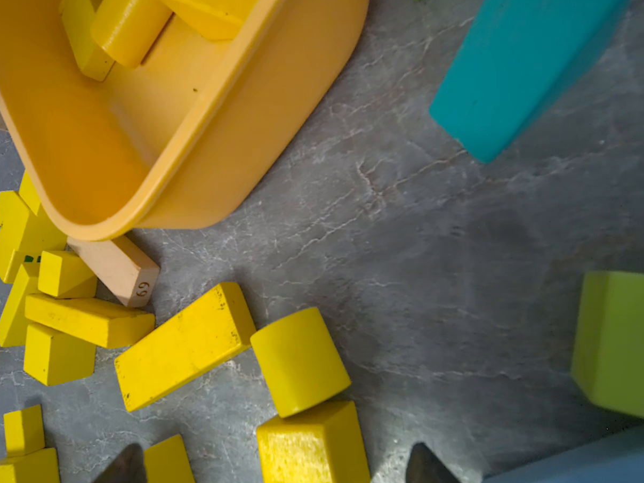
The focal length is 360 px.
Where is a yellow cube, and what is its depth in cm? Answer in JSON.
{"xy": [295, 350], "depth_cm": 13.1}
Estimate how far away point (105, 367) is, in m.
0.234
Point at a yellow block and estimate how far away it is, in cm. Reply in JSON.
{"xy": [203, 337], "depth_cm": 16.9}
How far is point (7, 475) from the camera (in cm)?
24.2
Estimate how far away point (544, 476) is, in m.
0.103
